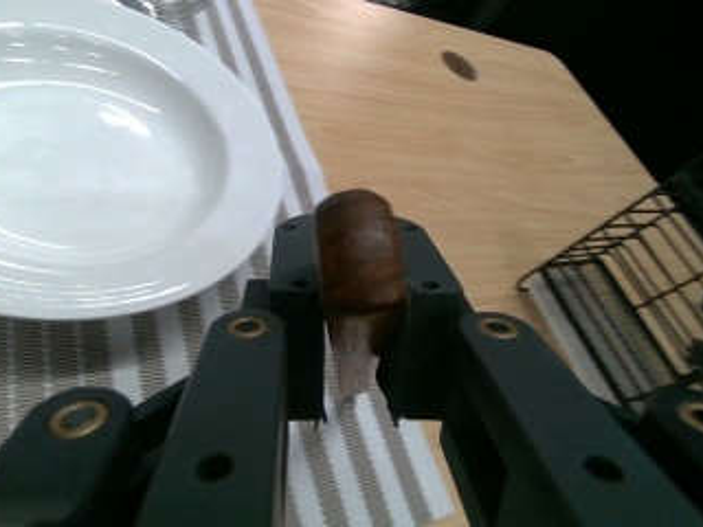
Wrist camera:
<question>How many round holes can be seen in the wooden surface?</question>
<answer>There is one round hole in the wooden surface.</answer>
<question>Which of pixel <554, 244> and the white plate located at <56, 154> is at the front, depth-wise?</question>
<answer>The white plate located at <56, 154>, I think.</answer>
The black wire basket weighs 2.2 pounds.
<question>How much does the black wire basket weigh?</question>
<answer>The black wire basket weighs 2.2 pounds.</answer>
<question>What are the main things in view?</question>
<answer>White plate, striped placemat, wooden table, black wire basket, dark brown wooden object in the gripper</answer>
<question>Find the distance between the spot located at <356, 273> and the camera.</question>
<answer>78 mm from the camera.</answer>
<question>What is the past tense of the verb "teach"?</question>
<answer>The past tense of "teach" is "taught".</answer>
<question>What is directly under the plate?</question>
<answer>A striped placemat</answer>
